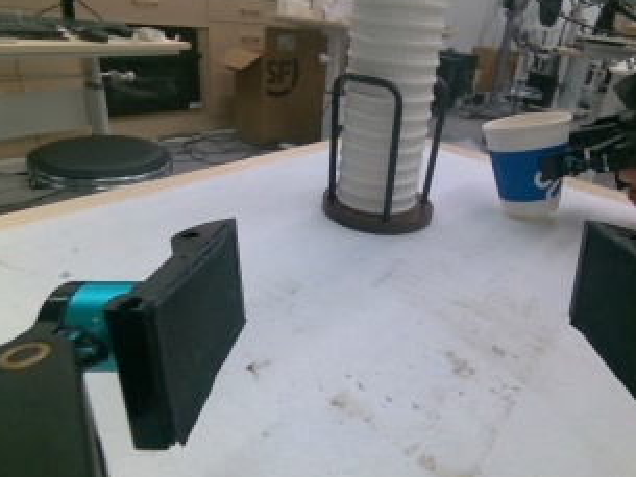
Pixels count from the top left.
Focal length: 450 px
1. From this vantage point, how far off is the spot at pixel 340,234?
0.397 m
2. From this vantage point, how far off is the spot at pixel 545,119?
0.443 m
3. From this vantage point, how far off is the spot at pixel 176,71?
2.774 m
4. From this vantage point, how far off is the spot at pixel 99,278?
0.318 m
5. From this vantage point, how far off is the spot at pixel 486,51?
4.348 m
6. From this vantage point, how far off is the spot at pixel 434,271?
0.346 m
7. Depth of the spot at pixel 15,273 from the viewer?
0.319 m
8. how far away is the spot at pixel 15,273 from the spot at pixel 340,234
0.233 m
